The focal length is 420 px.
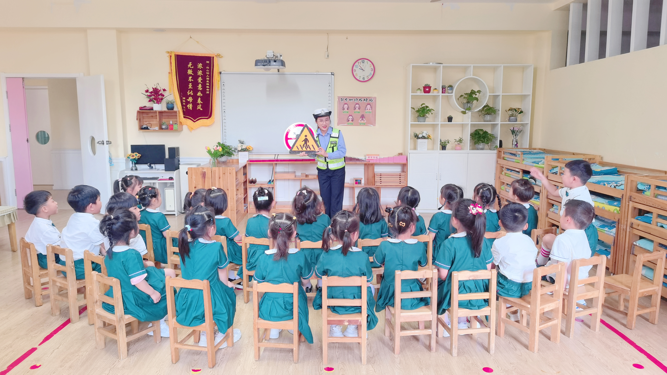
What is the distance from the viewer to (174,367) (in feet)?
8.06

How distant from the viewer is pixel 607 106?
465 centimetres

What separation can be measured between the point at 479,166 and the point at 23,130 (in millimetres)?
7518

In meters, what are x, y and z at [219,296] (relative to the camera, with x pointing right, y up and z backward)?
(-0.68, -0.65, -2.54)

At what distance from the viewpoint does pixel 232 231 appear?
3328 millimetres

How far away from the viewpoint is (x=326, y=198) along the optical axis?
16.2ft

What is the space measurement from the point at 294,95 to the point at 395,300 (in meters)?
4.74

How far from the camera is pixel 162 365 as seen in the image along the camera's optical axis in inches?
97.3

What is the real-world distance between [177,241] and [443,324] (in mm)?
2328

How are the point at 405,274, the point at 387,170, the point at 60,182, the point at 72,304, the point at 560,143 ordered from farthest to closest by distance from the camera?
the point at 60,182, the point at 387,170, the point at 560,143, the point at 72,304, the point at 405,274

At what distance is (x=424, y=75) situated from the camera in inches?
256

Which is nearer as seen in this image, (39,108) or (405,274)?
(405,274)

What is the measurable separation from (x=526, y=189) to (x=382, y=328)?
1585 mm

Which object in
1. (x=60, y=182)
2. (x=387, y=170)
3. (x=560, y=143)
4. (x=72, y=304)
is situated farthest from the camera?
(x=60, y=182)

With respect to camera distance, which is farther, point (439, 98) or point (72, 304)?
point (439, 98)

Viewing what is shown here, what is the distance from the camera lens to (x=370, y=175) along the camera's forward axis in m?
6.67

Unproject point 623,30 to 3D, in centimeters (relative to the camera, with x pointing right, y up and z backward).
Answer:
(357, 193, -519)

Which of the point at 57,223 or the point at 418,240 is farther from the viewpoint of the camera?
the point at 57,223

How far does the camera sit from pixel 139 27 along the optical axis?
601 centimetres

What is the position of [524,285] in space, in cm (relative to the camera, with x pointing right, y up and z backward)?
(122, -62, -268)

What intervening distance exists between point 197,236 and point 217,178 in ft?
9.64

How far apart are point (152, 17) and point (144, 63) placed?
0.78m

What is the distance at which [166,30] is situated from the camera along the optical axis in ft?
20.3
